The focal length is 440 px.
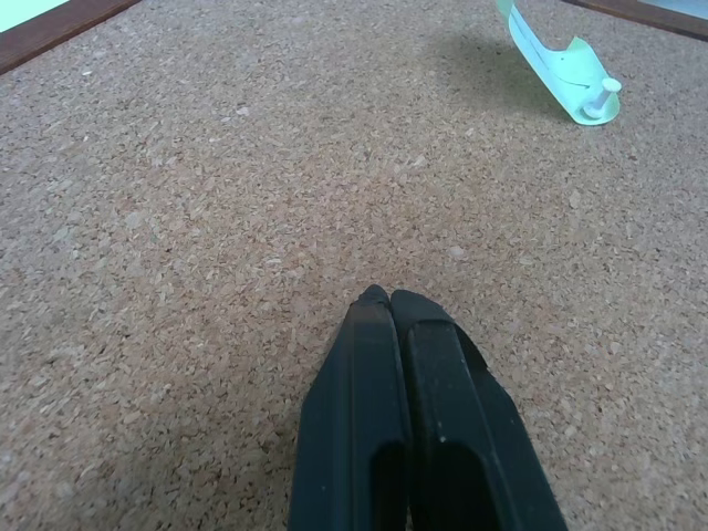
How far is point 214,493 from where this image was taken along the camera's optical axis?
3.18 inches

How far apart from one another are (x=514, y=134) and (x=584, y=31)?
0.095 metres

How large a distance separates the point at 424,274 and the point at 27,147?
0.120m

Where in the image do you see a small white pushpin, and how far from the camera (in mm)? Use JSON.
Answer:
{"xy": [601, 100], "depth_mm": 150}

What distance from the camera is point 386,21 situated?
7.30 inches

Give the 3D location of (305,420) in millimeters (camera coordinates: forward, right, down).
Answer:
(67, -7, 23)

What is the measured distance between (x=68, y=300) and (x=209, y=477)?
0.053m

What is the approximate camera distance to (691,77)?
0.597 feet

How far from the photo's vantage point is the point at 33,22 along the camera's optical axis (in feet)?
0.528

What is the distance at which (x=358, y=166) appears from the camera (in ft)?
0.435

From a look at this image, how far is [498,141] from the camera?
14.6cm

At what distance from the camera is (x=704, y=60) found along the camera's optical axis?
0.192 meters

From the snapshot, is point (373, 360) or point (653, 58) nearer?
point (373, 360)

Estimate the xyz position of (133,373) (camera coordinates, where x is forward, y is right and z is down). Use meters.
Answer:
(0.092, -0.047, 0.022)

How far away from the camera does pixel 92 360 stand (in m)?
0.092

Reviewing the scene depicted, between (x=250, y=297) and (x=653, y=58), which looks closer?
(x=250, y=297)
